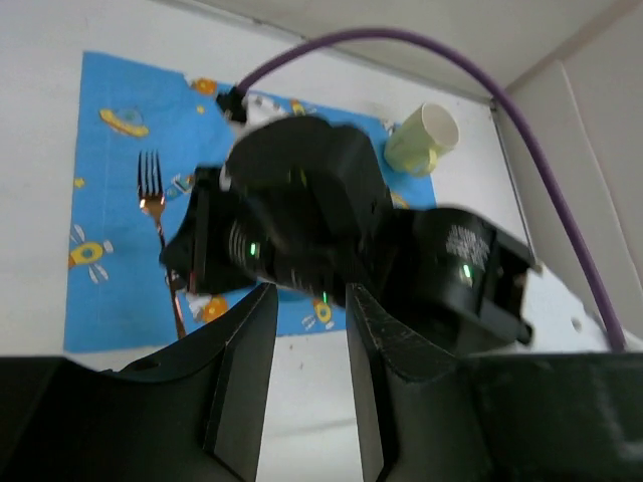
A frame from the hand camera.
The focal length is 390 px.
[request] how much left or right till im lined up with the blue cloth placemat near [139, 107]
Answer in centimetres. Tell me briefly.
[reply] It's 22.3 cm to the left.
[request] how far ahead along the gripper direction is the blue cloth placemat
Answer in centimetres. Tell me briefly.
[reply] The blue cloth placemat is 35.8 cm ahead.
